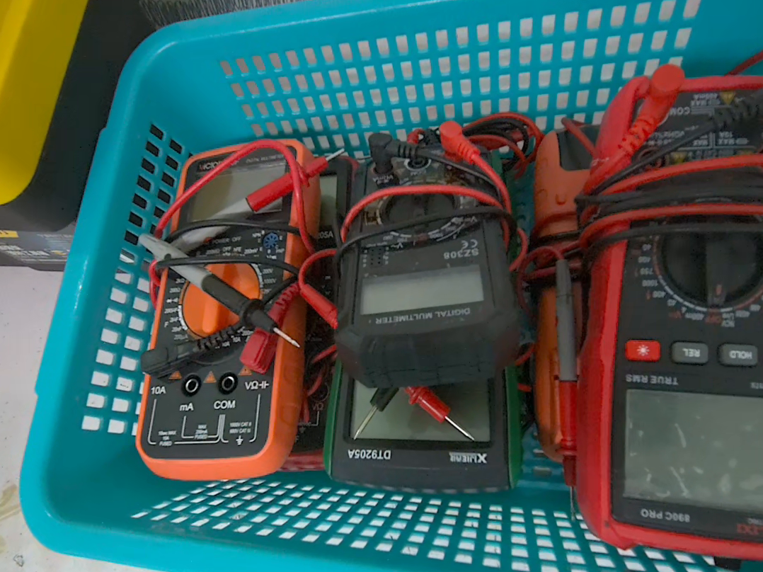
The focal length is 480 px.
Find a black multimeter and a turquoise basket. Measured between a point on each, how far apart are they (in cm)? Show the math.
Black multimeter: at (426, 282), depth ≈ 17.9 cm
Turquoise basket: at (534, 40), depth ≈ 24.3 cm
Offset in the image plane ≈ 13.6 cm
Depth offset = 24.3 - 17.9 = 6.4 cm
Straight-line distance = √(offset in the image plane² + depth offset²) = √(13.6² + 6.4²) = 15.0 cm
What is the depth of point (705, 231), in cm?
16.8
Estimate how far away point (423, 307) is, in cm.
17.1
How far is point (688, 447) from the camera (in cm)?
17.2
